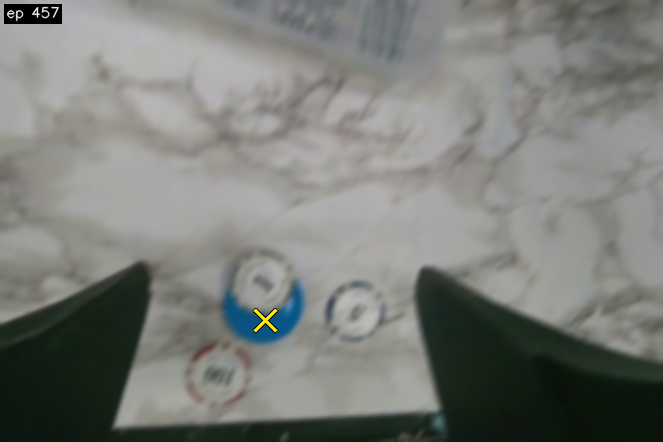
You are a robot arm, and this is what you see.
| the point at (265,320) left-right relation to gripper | Left. |
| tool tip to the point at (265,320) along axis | 5 centimetres. |
